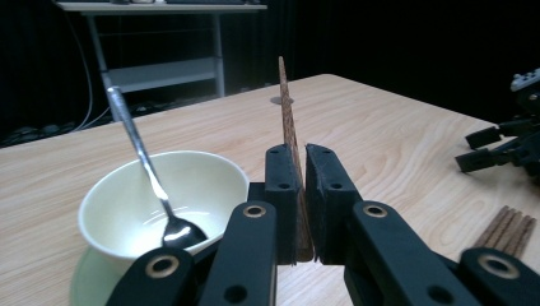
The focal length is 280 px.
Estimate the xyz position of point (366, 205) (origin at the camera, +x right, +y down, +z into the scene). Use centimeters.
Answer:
(2.6, 1.4, 7.4)

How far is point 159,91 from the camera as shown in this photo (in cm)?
192.6

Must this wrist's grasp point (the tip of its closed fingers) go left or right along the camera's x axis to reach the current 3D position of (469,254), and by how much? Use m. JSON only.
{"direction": "right", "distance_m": 0.032}

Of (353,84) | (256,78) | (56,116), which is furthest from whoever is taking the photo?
(256,78)

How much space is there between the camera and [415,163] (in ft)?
1.275

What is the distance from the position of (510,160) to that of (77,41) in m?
1.851

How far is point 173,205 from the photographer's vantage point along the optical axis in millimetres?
266

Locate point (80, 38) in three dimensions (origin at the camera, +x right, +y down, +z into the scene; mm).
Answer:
(-1025, -619, 1483)

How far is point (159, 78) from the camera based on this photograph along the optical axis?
1.678 meters

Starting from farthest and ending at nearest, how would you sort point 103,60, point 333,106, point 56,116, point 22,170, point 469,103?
point 56,116, point 103,60, point 469,103, point 333,106, point 22,170

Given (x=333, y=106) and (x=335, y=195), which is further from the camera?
(x=333, y=106)

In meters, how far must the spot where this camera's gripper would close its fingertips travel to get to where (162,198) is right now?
0.163

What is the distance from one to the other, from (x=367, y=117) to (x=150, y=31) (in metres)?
1.604

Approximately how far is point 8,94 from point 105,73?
1.525ft

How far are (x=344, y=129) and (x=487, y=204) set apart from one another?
0.728 ft

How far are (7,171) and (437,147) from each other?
1.946ft

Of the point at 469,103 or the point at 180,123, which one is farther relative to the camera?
the point at 469,103

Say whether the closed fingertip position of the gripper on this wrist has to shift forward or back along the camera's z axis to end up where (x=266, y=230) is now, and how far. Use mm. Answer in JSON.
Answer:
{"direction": "back", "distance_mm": 49}

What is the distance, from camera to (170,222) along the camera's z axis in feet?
0.762

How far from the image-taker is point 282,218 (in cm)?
8.0

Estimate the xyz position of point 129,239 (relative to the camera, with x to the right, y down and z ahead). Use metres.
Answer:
(-0.120, 0.073, 0.233)

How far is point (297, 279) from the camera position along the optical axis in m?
0.229

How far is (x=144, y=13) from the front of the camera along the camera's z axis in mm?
1399

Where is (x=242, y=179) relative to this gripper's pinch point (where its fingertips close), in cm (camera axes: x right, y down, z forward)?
(-3.3, 1.4, 11.6)

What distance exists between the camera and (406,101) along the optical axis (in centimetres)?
60.2

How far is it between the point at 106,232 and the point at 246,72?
2.125 metres
